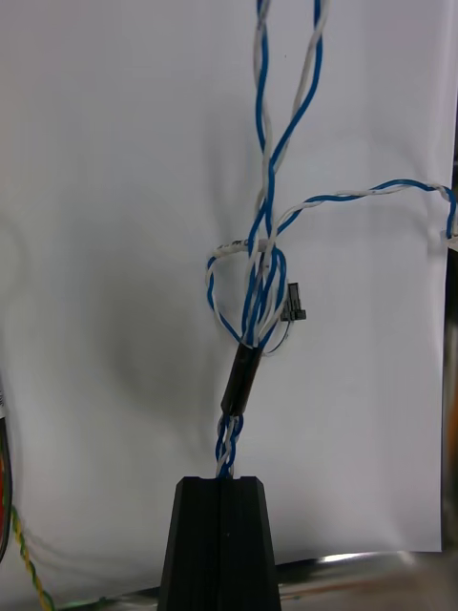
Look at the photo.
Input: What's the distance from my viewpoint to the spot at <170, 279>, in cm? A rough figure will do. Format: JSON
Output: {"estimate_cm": 11}
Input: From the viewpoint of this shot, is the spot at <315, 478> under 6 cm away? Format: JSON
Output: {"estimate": false}
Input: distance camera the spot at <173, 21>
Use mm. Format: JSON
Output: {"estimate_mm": 85}
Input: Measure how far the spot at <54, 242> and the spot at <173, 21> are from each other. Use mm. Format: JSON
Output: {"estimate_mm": 60}
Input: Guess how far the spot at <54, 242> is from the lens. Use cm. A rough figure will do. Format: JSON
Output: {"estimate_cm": 10}
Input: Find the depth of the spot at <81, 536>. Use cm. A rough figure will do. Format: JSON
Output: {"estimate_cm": 13}
